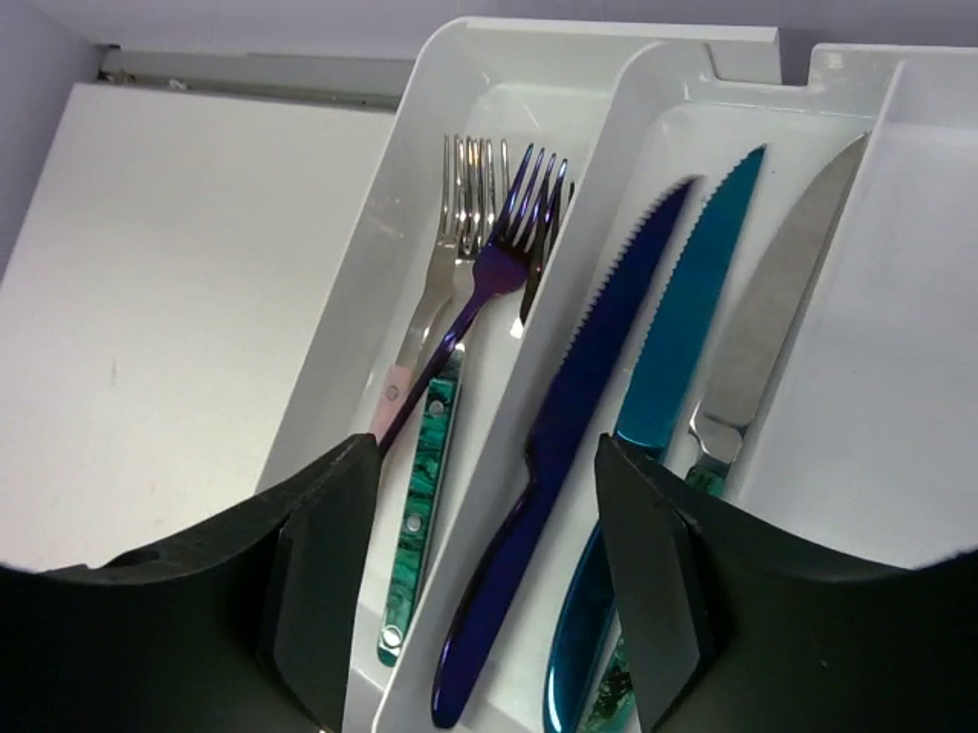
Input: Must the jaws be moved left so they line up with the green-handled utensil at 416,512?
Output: Yes
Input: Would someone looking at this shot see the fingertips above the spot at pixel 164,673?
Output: Yes
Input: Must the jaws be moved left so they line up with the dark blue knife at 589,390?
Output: No
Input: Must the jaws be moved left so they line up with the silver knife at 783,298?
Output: No
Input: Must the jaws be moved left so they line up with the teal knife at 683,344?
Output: No
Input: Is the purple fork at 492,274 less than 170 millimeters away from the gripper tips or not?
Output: Yes
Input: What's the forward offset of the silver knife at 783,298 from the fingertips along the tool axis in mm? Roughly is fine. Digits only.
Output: 63
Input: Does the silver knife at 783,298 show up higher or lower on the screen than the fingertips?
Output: Higher
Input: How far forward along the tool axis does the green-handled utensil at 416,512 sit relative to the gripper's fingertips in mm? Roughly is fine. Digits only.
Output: 31
